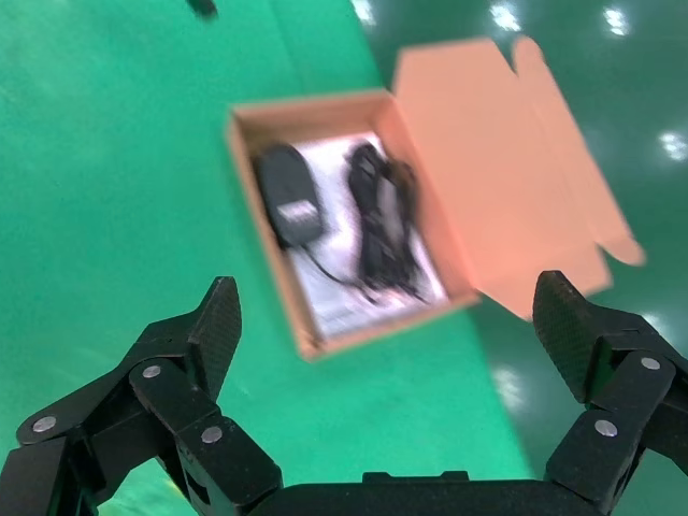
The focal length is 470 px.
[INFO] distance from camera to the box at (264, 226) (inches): 17.9
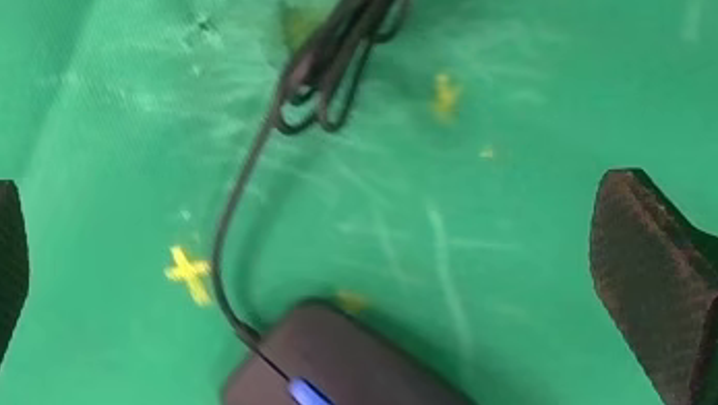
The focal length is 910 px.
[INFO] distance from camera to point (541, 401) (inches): 13.7
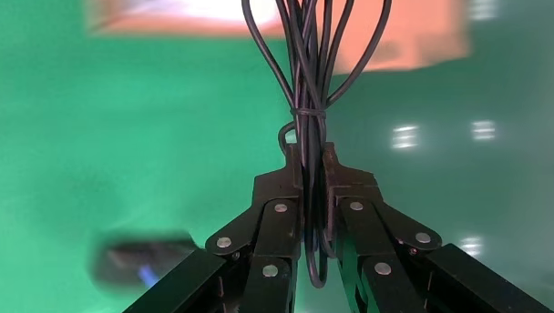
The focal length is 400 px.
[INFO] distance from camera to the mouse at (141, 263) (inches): 10.8
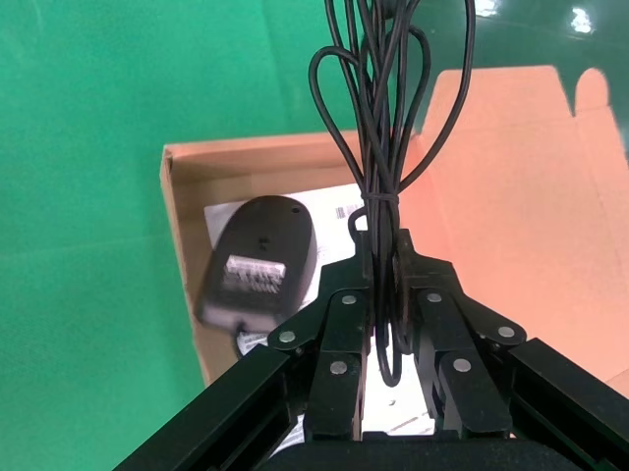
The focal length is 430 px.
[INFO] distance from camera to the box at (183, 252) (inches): 10.5
